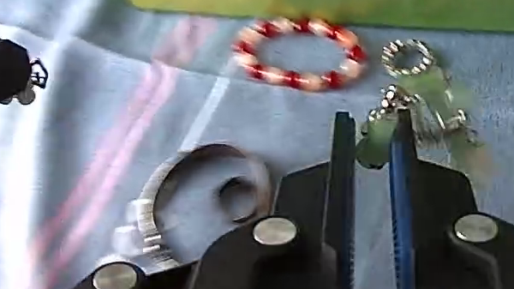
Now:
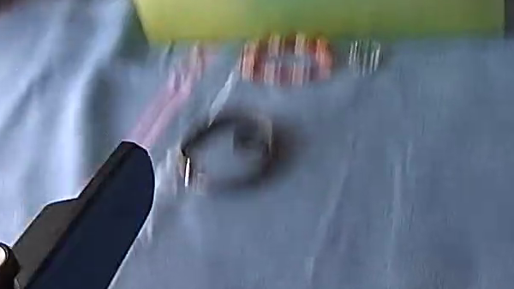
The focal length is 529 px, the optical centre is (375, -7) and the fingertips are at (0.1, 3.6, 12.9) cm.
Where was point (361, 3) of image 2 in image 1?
out of view
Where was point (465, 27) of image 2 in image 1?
out of view
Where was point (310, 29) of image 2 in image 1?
[335, 12]
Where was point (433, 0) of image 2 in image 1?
out of view
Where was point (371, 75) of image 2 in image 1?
[416, 89]
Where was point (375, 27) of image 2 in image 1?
[426, 12]
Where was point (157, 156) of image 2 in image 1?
[121, 200]
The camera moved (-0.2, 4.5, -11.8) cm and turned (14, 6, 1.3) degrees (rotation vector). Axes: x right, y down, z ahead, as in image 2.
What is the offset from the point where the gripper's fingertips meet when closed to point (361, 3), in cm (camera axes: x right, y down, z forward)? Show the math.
In image 1: out of view, so can't triangulate
Depth by eye ≈ 34.9 cm
Right of the camera = (x - centre x) · depth / focal length = (361 - 375) · 34.9 / 529 = -0.9 cm
Down from the camera = (y - centre y) · depth / focal length = (3 - (-7)) · 34.9 / 529 = 0.7 cm
From the fingertips = (right, down, depth) - fingertips = (-0.9, 0.7, 34.9) - (0.1, 3.6, 12.9) = (-1.0, -2.9, 22.0) cm
Between the fingers? no
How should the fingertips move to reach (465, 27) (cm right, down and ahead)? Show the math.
In image 1: out of view, so can't triangulate
Depth by eye ≈ 34.5 cm
Right of the camera = (x - centre x) · depth / focal length = (465 - 375) · 34.5 / 529 = 5.9 cm
Down from the camera = (y - centre y) · depth / focal length = (27 - (-7)) · 34.5 / 529 = 2.2 cm
From the fingertips = (right, down, depth) - fingertips = (5.9, 2.2, 34.5) - (0.1, 3.6, 12.9) = (5.8, -1.4, 21.6) cm
Between the fingers? no
